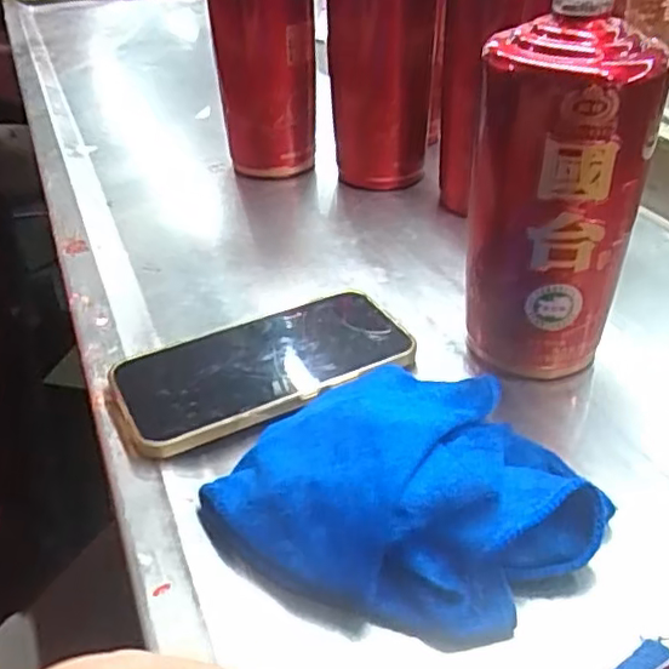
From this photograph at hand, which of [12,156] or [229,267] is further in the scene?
[12,156]

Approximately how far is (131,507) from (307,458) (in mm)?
85

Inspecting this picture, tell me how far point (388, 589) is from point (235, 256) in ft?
1.01

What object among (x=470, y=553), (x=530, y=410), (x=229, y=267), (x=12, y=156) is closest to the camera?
(x=470, y=553)

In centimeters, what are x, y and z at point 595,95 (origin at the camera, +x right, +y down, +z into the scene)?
(10.4, -9.6, 27.7)

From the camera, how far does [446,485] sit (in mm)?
276

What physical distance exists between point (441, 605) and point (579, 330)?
0.16 meters

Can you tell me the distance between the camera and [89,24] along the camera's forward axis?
1.15m

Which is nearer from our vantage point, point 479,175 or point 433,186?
point 479,175

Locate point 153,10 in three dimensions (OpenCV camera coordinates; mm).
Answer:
(-314, -563, 1223)

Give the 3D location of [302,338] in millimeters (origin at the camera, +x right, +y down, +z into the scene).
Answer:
(-18, 2, 405)

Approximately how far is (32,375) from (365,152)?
69.8cm

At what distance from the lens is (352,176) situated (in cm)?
58.9

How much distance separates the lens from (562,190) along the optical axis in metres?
0.31

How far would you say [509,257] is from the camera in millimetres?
343

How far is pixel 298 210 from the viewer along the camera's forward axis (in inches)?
22.68

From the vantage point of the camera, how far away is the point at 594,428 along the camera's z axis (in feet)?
1.25

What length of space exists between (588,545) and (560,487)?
1.05 inches

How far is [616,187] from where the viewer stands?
12.06 inches

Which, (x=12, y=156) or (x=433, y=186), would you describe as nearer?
(x=433, y=186)

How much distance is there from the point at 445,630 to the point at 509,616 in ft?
0.08

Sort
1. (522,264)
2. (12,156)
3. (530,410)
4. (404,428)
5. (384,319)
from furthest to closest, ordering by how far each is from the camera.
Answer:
(12,156) → (384,319) → (530,410) → (522,264) → (404,428)

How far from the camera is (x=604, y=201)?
31.0 cm
